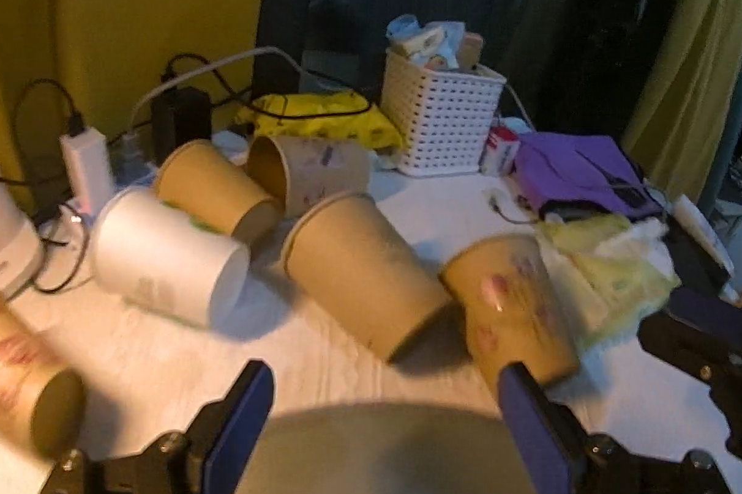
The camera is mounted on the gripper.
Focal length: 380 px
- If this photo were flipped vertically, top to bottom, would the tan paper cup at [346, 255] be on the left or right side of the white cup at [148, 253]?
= right
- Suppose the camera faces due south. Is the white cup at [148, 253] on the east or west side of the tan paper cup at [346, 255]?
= east
